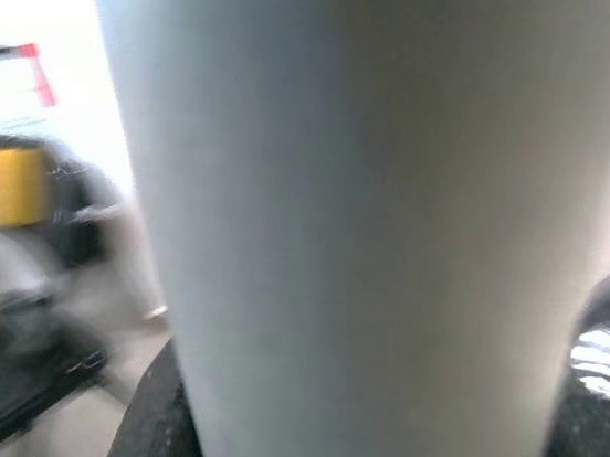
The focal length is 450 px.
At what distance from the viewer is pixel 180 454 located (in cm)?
6.2

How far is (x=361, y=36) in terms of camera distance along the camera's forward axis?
0.131ft

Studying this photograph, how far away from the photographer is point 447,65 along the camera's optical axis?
0.04 meters

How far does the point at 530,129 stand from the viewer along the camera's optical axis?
4.4cm

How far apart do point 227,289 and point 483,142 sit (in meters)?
0.03

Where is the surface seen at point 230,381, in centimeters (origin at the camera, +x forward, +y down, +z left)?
(6.1, 2.1, 1.0)

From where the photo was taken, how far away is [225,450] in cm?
6.4

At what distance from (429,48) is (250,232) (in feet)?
0.09

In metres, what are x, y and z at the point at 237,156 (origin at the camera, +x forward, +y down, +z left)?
(0.046, -0.007, 0.007)

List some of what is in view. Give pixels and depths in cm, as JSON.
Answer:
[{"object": "leg", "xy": [356, 216], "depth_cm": 4.6}]

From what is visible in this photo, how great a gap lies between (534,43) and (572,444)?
0.05 m

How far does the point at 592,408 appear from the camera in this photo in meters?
0.07

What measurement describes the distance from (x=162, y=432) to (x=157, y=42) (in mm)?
50

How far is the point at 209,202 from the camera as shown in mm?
50

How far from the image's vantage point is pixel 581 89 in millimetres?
44
